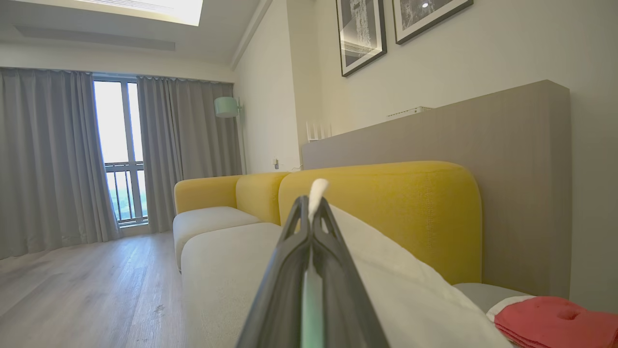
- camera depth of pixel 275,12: 2.05 metres
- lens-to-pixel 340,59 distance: 1.79 metres
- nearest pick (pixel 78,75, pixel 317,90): pixel 317,90
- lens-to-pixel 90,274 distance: 1.74 metres
